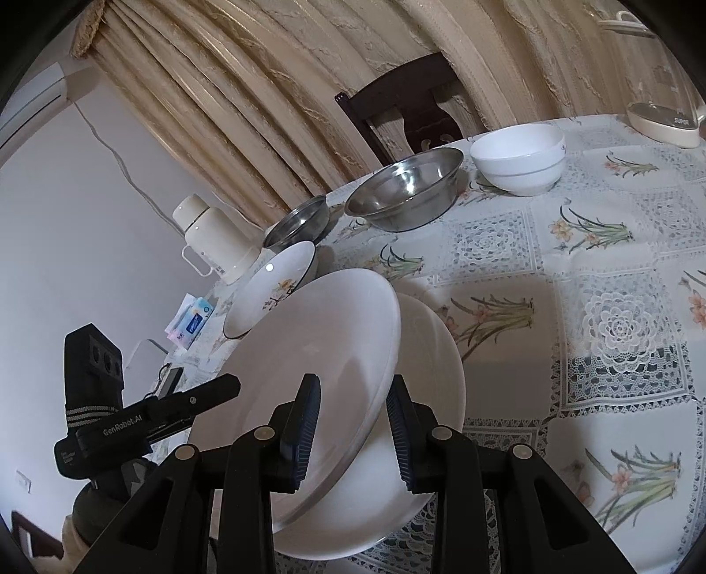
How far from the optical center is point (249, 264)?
62.5 cm

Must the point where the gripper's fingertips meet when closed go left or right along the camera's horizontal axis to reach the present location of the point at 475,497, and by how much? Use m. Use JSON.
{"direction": "right", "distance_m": 0.028}

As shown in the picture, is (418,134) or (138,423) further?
(418,134)

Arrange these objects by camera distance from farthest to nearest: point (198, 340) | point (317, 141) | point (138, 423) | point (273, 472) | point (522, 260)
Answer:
point (317, 141) → point (198, 340) → point (522, 260) → point (138, 423) → point (273, 472)

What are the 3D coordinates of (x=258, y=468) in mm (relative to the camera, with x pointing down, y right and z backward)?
(43, -26, -61)

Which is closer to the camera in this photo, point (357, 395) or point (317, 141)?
point (357, 395)

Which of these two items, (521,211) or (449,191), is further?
(449,191)

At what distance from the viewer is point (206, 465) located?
2.57 inches

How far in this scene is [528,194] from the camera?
0.217 metres

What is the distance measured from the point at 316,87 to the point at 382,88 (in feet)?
0.697

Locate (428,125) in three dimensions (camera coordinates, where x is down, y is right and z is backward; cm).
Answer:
(-50.4, 19.9, -59.5)

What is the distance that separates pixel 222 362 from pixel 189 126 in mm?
1069

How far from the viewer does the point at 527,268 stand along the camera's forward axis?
17.6 cm

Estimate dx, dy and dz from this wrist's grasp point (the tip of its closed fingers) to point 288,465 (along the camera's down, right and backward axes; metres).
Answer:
(0.009, -0.021, 0.061)

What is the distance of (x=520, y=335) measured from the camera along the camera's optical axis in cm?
14.8

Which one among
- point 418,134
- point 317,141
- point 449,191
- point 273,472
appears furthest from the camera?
point 317,141

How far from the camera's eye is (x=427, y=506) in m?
0.114

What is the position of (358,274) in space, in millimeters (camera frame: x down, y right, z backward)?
(-23, 2, -175)

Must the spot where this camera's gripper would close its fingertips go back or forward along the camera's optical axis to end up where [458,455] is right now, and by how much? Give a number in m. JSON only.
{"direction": "back", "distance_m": 0.064}

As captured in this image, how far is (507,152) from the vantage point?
0.810 ft

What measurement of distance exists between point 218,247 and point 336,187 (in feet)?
1.484

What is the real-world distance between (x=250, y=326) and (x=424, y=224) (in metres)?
0.277

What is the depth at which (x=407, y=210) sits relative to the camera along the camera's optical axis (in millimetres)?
267

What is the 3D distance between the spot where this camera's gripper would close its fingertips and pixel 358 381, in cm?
1.9

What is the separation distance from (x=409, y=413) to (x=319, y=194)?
933 mm

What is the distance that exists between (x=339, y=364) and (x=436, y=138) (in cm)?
71.9

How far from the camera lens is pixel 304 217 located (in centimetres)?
49.8
